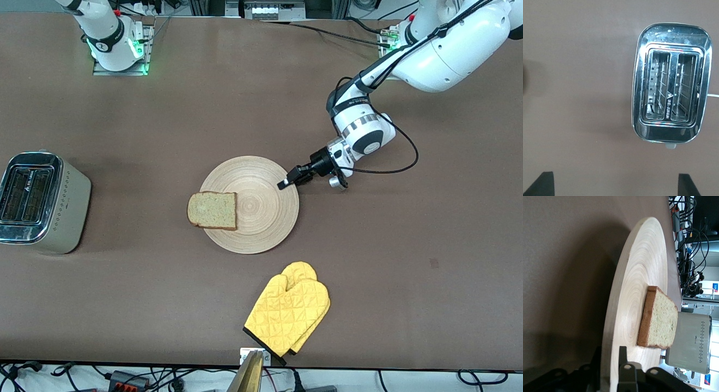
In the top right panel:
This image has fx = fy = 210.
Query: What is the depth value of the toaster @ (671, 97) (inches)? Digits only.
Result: 17.4
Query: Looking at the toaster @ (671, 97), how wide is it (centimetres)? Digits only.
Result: 15.8
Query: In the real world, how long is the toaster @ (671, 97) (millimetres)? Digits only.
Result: 249
